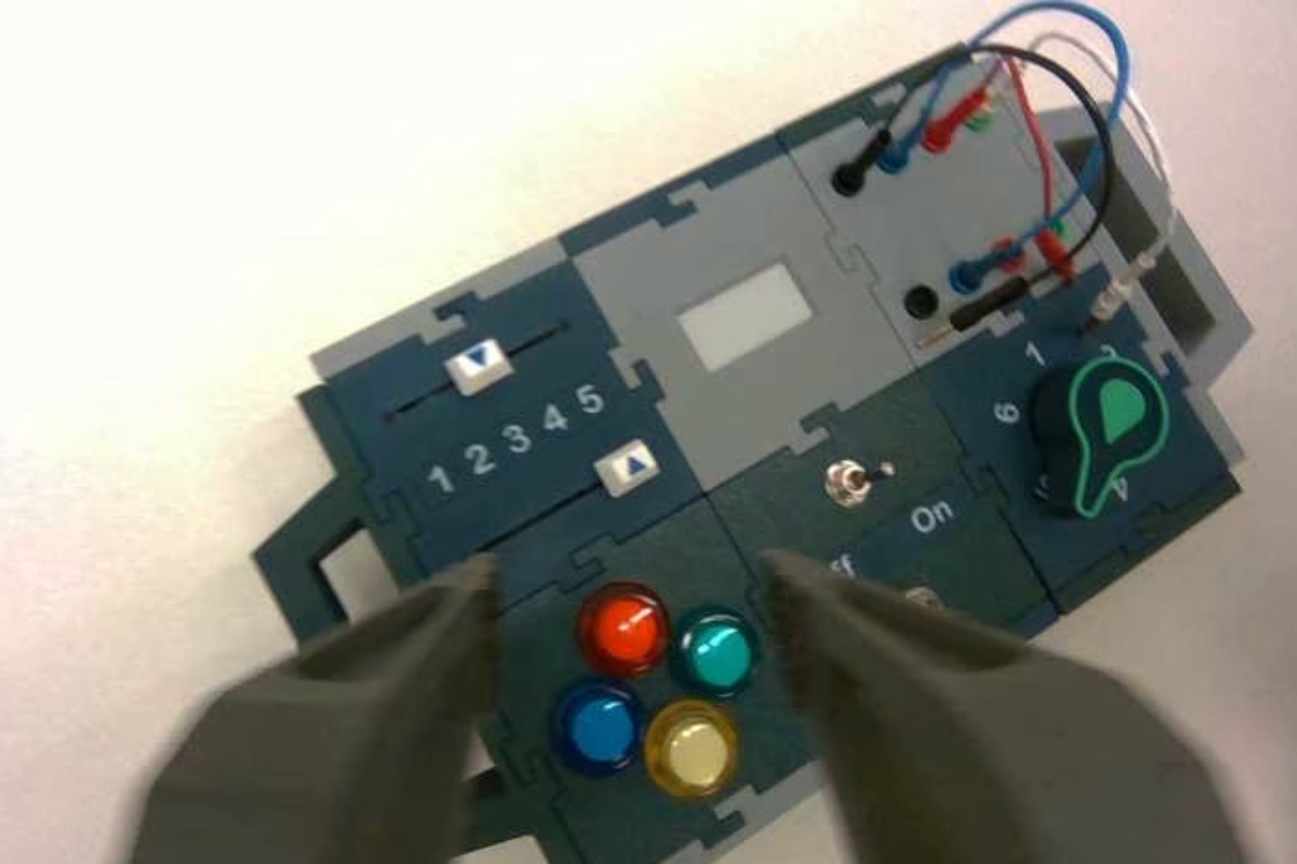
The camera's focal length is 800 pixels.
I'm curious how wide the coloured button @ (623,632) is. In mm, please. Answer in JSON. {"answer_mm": 32}
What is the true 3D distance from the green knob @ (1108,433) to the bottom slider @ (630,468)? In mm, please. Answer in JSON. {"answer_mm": 179}
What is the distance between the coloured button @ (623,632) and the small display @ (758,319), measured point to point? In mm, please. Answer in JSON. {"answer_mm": 127}
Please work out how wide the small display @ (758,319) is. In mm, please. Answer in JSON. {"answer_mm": 26}
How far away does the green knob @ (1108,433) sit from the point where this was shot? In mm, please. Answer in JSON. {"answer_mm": 292}
